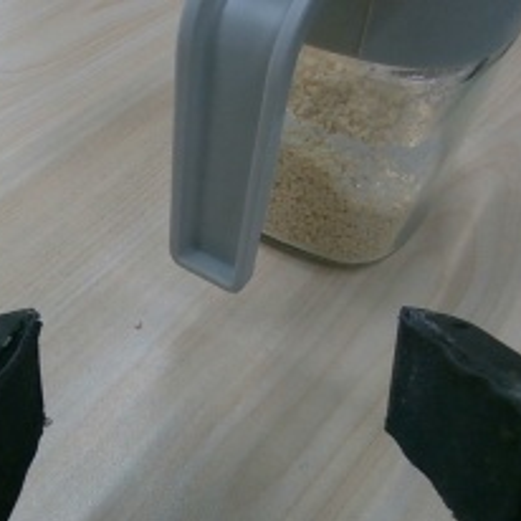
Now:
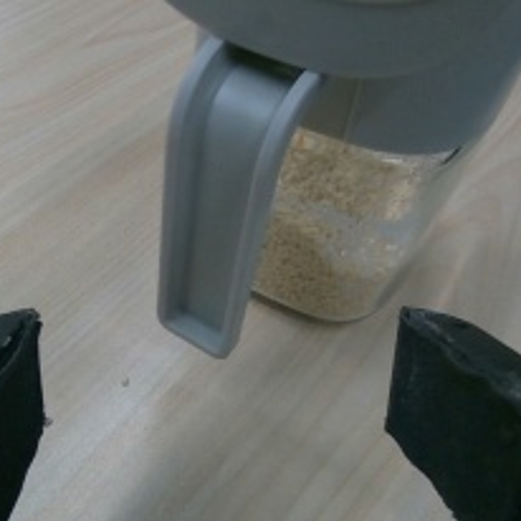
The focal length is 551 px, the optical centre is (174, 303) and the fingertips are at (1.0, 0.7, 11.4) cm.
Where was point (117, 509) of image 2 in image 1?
[131, 446]
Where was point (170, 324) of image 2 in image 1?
[183, 260]
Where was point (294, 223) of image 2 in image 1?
[308, 157]
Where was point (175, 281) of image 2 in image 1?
[188, 215]
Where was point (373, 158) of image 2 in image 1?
[387, 84]
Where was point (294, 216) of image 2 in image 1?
[308, 149]
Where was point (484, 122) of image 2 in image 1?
[507, 35]
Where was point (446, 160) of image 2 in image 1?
[468, 76]
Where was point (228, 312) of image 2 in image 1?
[241, 243]
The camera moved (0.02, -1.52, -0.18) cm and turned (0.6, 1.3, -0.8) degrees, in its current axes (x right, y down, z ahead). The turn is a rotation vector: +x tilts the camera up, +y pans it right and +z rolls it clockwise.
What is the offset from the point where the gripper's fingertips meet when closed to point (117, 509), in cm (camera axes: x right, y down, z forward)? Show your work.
Same point in image 1: (131, 446)
Lens distortion: small
Corrected for the turn = (131, 446) rotated by (-0.6, -1.3, 0.8) degrees = (116, 452)
Parallax in y = 452 - 509 = -57 px
Pixels from centre = 452 - 303 = 149 px
Depth = (focal length × move down - pixels from centre × move ahead) / parallax = (551 × (-1.52) - 149 × (-0.18)) / (-57) = (-837.52 - (-26.82)) / (-57) = -810.7 / (-57) = 14.2 cm
Right of the camera = (x - centre x) × depth / focal length = (117 - 174) × 14.2 / 551 = -1.5 cm
Down from the camera = (y - centre y) × depth / focal length = (509 - 303) × 14.2 / 551 = 5.3 cm
Offset = (right, down, depth) - fingertips = (-1.5, 5.3, 14.2) - (1.0, 0.7, 11.4) = (-2.5, 4.6, 2.8) cm
Is that point where the fingertips would close? no
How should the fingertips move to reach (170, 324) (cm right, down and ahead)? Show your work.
Same point in image 1: (183, 260)
Lens distortion: small
Corrected for the turn = (183, 260) rotated by (-0.6, -1.3, 0.8) degrees = (171, 266)
Parallax in y = 266 - 324 = -58 px
Pixels from centre = 266 - 303 = -37 px
Depth = (focal length × move down - pixels from centre × move ahead) / parallax = (551 × (-1.52) - (-37) × (-0.18)) / (-58) = (-837.52 - 6.66) / (-58) = -844.18 / (-58) = 14.6 cm
Right of the camera = (x - centre x) × depth / focal length = (170 - 174) × 14.6 / 551 = -0.1 cm
Down from the camera = (y - centre y) × depth / focal length = (324 - 303) × 14.6 / 551 = 0.6 cm
Offset = (right, down, depth) - fingertips = (-0.1, 0.6, 14.6) - (1.0, 0.7, 11.4) = (-1.1, -0.1, 3.2) cm
Is that point where the fingertips would close? no
